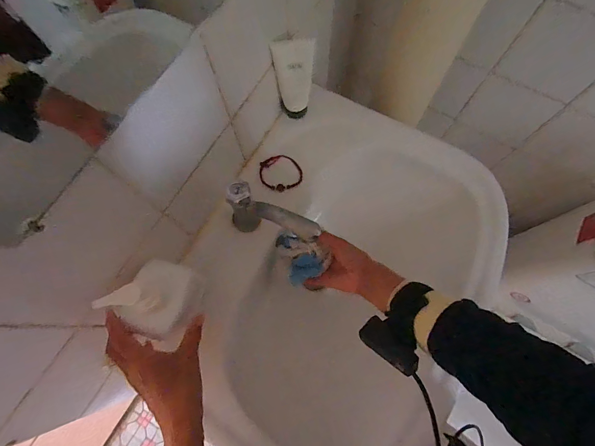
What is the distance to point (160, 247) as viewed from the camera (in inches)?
17.76

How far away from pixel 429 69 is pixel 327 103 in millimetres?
291

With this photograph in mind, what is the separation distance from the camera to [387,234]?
20.39 inches

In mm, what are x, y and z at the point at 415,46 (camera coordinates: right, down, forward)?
(245, -368, 676)

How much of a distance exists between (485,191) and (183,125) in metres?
0.451

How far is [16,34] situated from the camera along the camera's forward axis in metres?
0.580

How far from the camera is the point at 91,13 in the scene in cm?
78.0

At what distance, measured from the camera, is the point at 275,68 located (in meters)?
0.461

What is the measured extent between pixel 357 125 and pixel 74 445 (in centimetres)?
143.8

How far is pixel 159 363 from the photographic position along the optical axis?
1.094ft

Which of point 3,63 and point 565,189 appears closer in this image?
point 3,63

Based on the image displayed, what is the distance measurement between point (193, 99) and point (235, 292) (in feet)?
0.942

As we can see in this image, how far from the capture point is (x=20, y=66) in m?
0.478

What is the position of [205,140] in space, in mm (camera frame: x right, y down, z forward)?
(-114, -103, 402)

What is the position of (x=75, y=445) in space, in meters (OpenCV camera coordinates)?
(-0.787, 0.791, 1.151)

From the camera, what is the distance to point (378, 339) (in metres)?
0.390

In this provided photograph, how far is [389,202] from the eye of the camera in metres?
0.523

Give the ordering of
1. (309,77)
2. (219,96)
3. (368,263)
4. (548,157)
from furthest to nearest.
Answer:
(548,157)
(309,77)
(368,263)
(219,96)

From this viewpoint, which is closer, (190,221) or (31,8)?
(190,221)

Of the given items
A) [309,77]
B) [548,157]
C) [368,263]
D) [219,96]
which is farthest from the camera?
[548,157]

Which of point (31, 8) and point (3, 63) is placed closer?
point (3, 63)

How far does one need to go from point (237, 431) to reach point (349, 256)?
0.275 meters

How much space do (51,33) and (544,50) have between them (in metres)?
1.050
